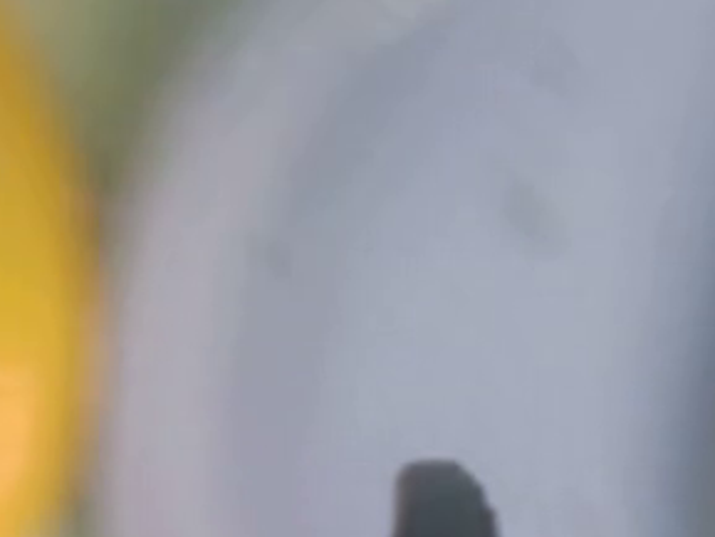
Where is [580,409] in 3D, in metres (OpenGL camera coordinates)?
(0.033, -0.021, -0.227)

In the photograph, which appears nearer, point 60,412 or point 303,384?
point 60,412

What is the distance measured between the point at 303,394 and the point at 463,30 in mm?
59

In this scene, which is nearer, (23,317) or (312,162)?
(23,317)

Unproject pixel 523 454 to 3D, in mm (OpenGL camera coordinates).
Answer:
(25, -28, -228)

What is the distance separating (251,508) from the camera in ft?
0.75

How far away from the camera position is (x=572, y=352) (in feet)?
0.74

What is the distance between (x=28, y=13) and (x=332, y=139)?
4.9cm

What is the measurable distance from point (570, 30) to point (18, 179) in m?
0.08

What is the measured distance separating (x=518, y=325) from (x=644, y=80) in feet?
0.13

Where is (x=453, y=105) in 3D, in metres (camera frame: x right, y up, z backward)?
(0.014, 0.024, -0.223)

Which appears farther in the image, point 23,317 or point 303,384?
point 303,384

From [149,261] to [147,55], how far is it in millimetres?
31

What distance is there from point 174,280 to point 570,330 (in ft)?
0.20

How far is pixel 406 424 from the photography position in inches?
8.94

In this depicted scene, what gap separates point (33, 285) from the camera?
0.20 meters

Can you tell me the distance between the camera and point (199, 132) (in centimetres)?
22.0

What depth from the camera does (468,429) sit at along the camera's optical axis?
0.746 ft

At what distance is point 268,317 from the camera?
0.740 feet

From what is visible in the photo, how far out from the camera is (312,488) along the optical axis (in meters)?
0.23

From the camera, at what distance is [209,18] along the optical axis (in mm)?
221
